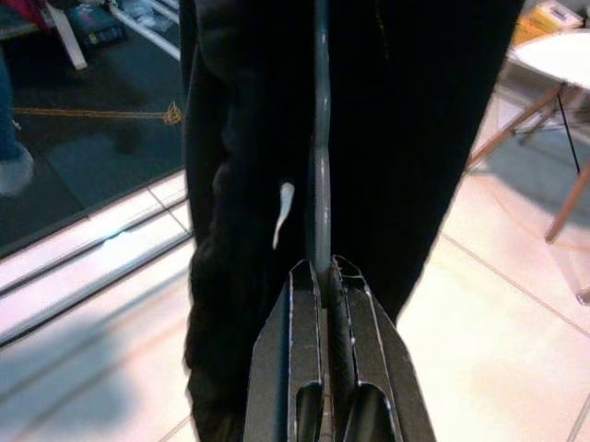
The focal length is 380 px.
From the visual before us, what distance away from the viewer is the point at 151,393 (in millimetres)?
783

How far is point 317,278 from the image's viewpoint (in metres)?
0.09

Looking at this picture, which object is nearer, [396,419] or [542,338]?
[396,419]

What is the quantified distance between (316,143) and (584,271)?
1.34 m

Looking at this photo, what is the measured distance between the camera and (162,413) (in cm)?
76.5

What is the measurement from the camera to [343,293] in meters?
0.08

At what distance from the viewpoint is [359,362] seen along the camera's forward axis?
0.220ft

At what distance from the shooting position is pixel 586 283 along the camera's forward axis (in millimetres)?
1083

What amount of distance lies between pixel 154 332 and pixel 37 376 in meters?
0.24

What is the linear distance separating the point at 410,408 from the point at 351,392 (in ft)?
0.03

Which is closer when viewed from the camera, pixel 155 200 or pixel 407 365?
pixel 407 365

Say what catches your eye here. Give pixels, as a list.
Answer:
- grey hanger (319, 184)

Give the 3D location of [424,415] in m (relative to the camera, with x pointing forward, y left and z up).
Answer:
(0.064, -0.023, -0.034)

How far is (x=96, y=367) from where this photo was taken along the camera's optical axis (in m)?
0.80

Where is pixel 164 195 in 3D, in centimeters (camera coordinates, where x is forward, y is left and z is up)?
(109.4, 38.5, 7.2)

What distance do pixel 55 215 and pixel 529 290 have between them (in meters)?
1.34

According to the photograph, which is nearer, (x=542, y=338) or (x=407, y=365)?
(x=407, y=365)

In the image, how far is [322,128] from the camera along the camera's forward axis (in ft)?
0.33
